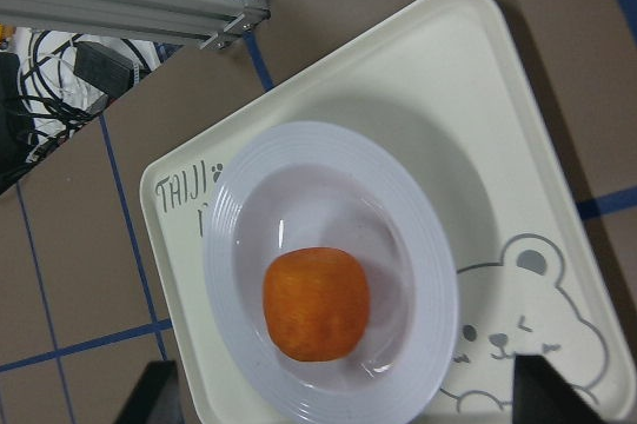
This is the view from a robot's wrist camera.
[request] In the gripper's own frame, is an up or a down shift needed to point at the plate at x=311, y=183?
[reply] It's up.
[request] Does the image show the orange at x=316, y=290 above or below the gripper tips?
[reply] The orange at x=316, y=290 appears above the gripper tips in the image.
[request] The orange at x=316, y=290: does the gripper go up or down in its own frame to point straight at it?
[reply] Move down.
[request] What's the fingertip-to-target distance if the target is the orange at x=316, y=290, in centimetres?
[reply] Approximately 18.0cm.
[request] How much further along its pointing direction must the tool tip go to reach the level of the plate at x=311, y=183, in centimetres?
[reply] 25.7cm more.
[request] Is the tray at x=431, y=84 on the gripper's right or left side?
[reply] Going by the photo, right.
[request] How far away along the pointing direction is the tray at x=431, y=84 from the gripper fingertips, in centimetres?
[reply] Something like 19.8cm.
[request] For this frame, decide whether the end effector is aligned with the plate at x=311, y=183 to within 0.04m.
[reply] yes
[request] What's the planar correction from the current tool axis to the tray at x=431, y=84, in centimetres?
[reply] Shift 7.0cm to the right and 9.7cm up.
